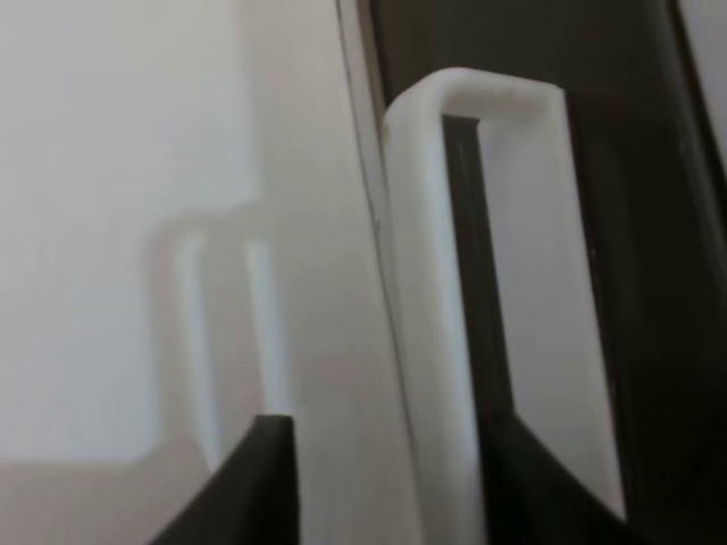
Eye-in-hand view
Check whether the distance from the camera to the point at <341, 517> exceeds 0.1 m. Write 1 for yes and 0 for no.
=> 1
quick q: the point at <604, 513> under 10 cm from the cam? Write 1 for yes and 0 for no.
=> 1
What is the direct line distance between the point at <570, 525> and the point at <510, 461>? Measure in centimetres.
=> 1.6 cm
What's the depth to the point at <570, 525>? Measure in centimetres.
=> 8.2 cm, roughly.
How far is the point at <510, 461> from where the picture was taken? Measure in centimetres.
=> The depth is 9.7 cm.
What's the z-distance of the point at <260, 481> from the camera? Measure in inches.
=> Approximately 3.7 in.
